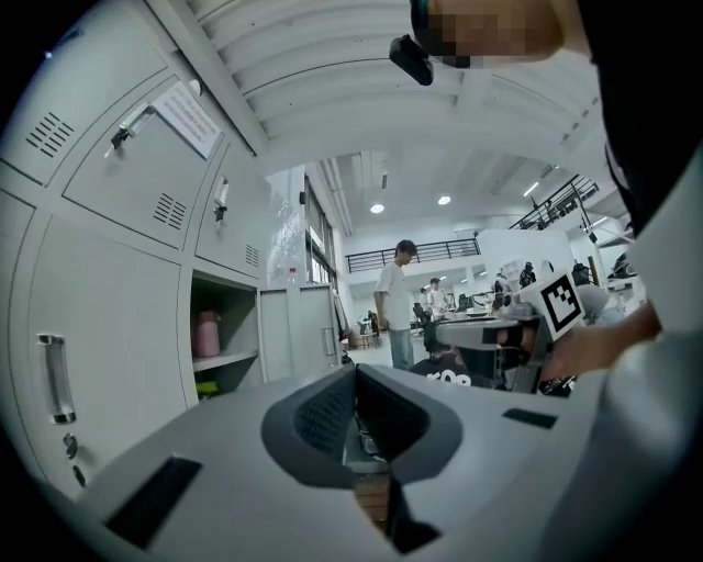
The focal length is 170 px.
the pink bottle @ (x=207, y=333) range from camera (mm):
388
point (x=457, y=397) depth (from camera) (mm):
57
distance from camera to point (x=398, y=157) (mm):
3710
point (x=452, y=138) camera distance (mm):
1060
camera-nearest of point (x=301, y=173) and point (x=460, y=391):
point (x=460, y=391)
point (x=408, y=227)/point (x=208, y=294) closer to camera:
point (x=208, y=294)
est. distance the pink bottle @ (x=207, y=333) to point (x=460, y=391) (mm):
588
